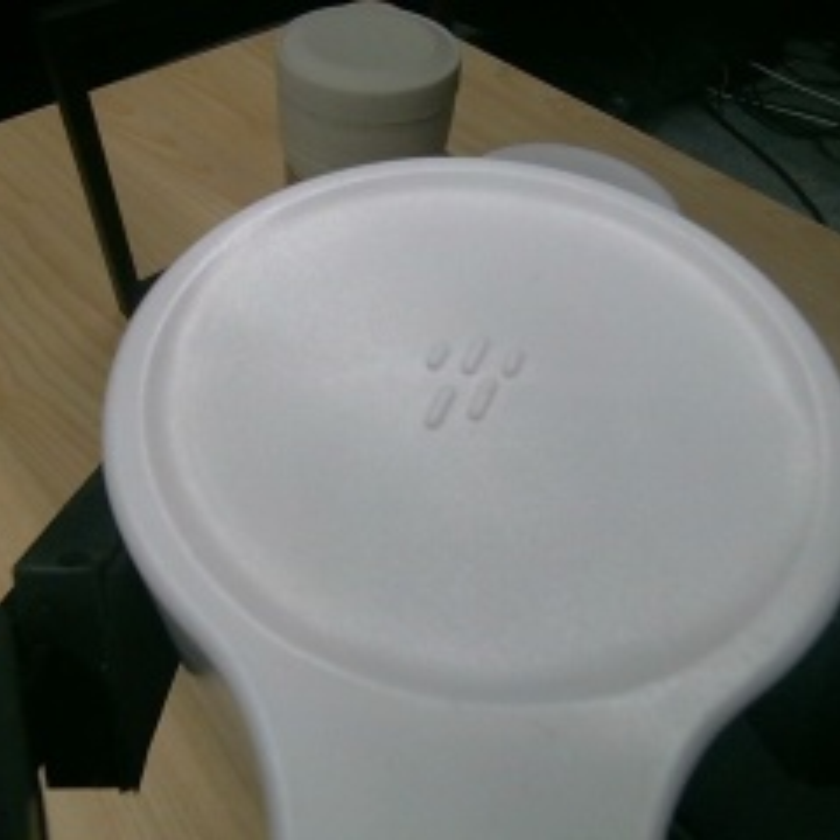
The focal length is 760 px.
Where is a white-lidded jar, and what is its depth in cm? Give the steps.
Location: (369, 57)
Endpoints: (283, 98), (456, 73)
Apparent span = sqrt((456 - 283)**2 + (98 - 73)**2) = 175 px
Physical span ~ 5.2 cm
Distance from the camera = focal length * physical span / apparent span = 760 * 5.2 / 175 = 22.6 cm
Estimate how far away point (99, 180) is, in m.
0.309
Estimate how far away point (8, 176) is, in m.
0.437
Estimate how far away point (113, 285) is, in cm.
35.8
